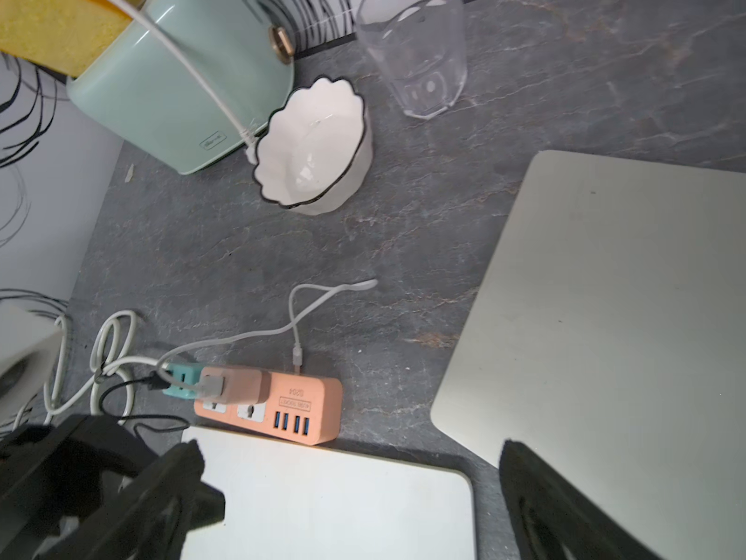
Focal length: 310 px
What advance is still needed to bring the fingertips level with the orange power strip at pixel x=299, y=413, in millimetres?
127 mm

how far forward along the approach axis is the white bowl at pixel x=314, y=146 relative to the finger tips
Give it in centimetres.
32.7 cm

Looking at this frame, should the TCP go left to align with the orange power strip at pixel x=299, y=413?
Yes

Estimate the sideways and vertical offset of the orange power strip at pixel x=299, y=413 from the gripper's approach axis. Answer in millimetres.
Left 46 mm, down 125 mm

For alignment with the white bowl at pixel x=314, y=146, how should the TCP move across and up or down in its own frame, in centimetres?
Left 4.6 cm, up 5.3 cm

